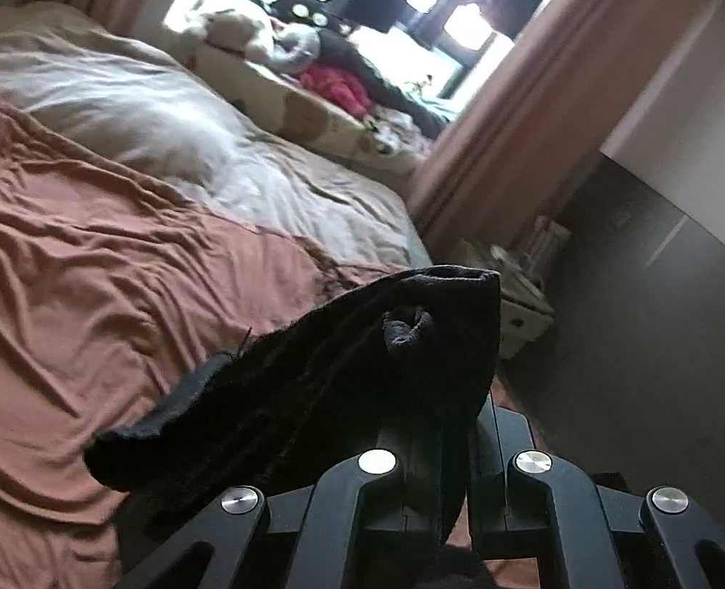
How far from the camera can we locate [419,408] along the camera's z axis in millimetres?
95

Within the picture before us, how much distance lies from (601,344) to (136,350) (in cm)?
162.6

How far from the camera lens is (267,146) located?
136.9 cm

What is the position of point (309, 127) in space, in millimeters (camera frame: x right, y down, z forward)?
(-215, -616, 1568)

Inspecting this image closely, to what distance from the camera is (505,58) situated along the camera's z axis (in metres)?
1.457

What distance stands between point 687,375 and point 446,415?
160.9 cm

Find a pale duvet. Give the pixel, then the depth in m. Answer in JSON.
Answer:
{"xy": [144, 104], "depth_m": 0.917}

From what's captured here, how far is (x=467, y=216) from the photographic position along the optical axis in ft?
5.881

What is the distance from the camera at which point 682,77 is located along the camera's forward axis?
146.9 cm

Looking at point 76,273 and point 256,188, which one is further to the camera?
point 256,188

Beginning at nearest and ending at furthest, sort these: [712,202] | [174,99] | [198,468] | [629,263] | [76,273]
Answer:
[198,468] → [76,273] → [174,99] → [712,202] → [629,263]

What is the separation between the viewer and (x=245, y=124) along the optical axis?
1323 mm

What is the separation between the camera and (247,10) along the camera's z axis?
131.3 centimetres

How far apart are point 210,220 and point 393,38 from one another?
1.527 m

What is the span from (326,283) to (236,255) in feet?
0.677

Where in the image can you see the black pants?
[332,385]

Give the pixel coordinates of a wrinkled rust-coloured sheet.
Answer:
(14,263)

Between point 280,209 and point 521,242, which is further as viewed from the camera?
point 521,242

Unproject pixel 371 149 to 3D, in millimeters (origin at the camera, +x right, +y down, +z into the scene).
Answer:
(26, -563, 1658)

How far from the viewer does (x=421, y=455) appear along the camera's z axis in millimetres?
84
